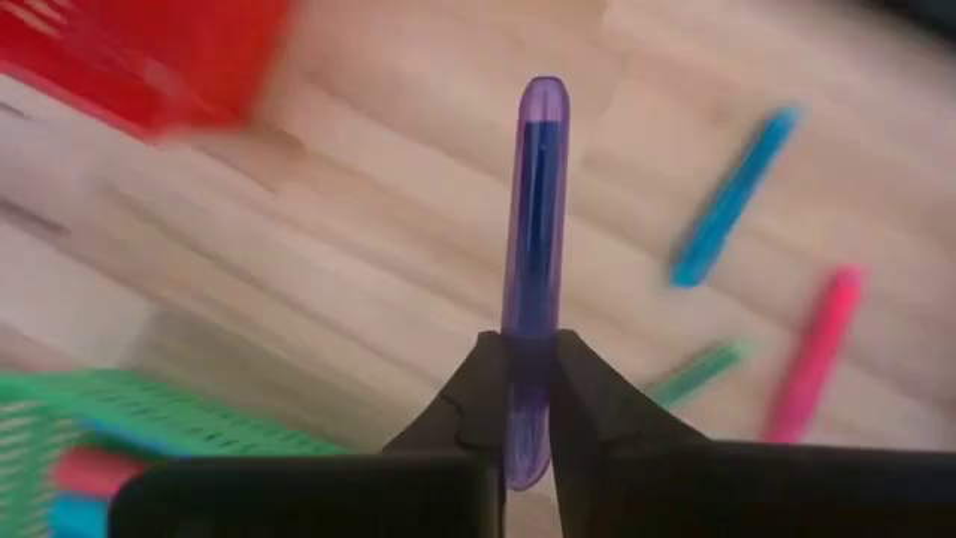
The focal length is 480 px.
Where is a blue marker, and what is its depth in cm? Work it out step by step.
Position in the image: (714, 224)
Edges: (680, 285), (785, 108)
Span in the image = √((785 − 680)² + (285 − 108)²) = 206 px
Actual span ≈ 8.7 cm
Depth = focal length × actual span / span in the image = 480 × 8.7 / 206 = 20.3 cm
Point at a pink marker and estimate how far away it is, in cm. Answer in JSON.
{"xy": [814, 359], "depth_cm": 20.5}
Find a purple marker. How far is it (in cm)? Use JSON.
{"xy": [535, 238], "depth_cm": 10.0}
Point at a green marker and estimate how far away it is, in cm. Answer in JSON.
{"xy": [668, 390], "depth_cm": 21.0}
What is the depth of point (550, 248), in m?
0.10
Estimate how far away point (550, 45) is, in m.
0.21
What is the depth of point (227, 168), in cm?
21.4
